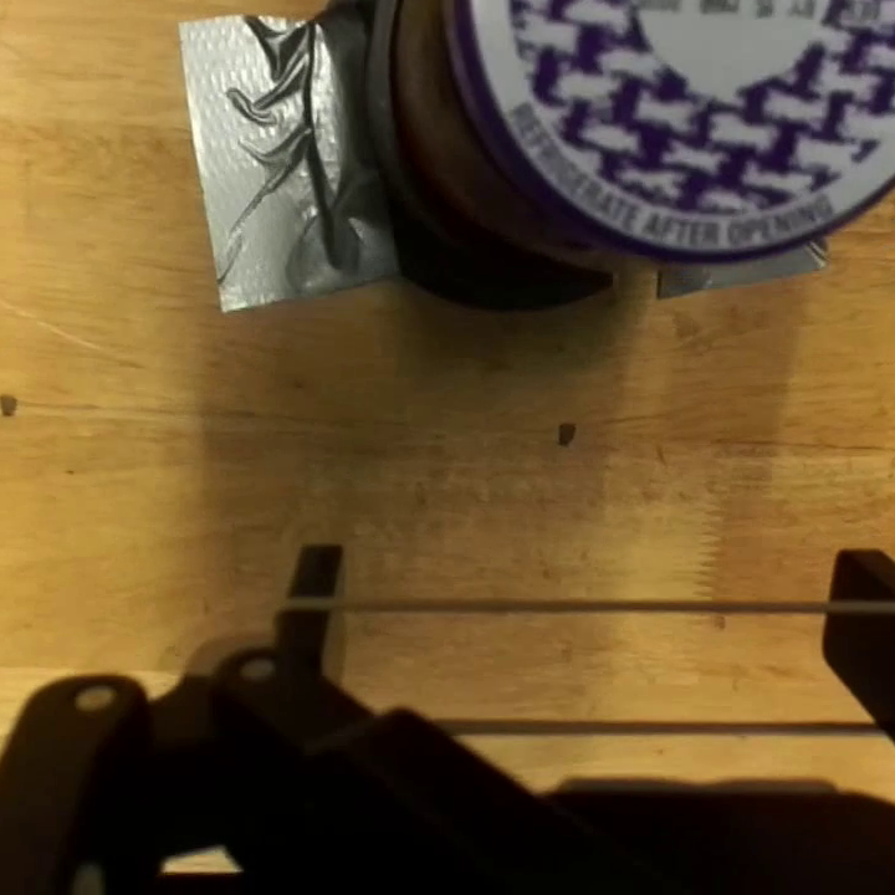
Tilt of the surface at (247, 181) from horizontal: 2 degrees
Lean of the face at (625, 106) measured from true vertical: 88 degrees
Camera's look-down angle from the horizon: 75 degrees
